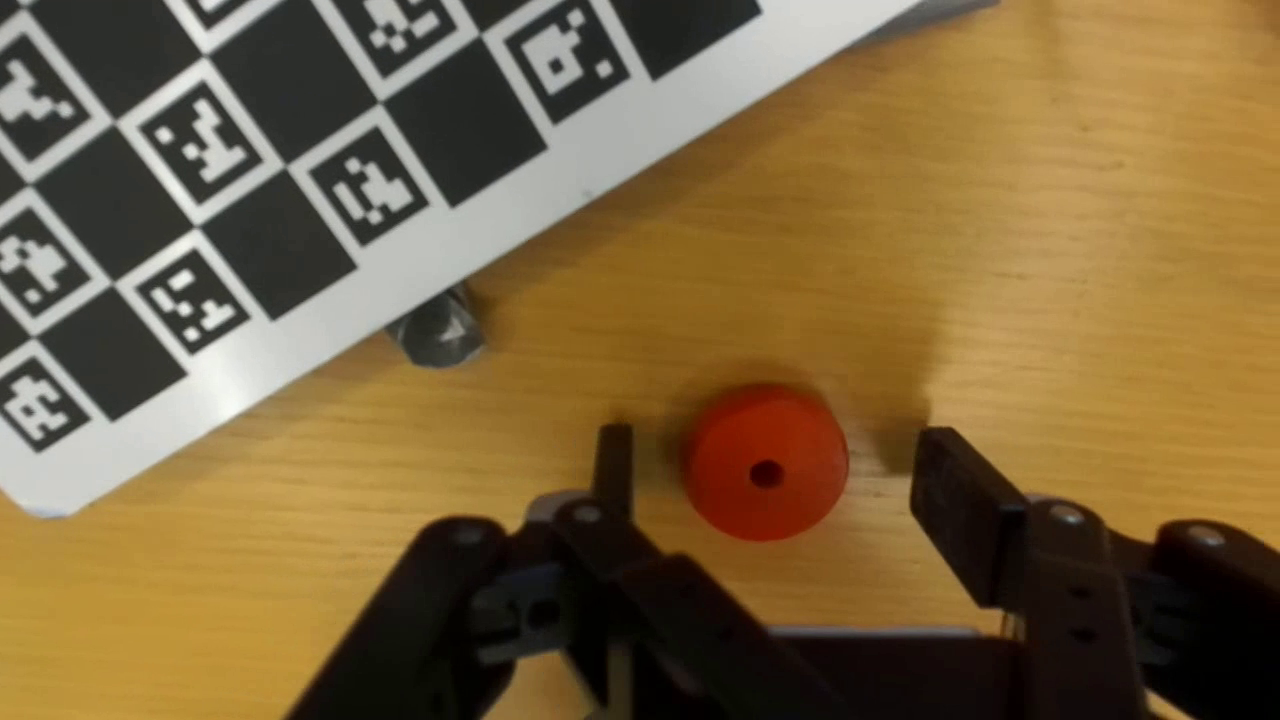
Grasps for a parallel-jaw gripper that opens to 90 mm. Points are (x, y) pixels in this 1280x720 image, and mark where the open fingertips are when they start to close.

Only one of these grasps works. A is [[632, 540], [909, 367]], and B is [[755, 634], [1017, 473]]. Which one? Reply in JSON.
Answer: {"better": "A", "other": "misses"}

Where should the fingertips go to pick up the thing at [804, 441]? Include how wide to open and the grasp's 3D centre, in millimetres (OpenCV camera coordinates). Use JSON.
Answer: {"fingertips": [[639, 495], [887, 416]], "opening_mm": 59, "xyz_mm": [27, 21, 167]}

